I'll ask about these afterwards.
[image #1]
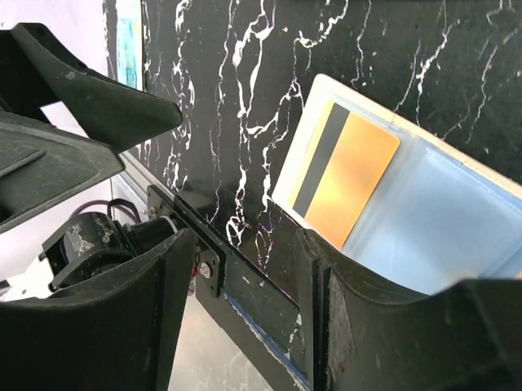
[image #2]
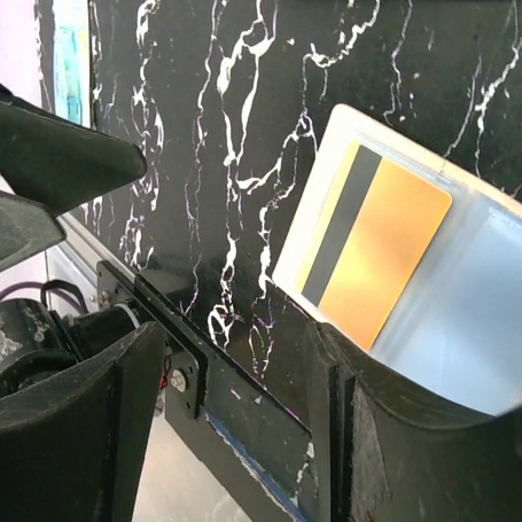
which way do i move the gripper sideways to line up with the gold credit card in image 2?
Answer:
right
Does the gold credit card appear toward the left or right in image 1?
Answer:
right
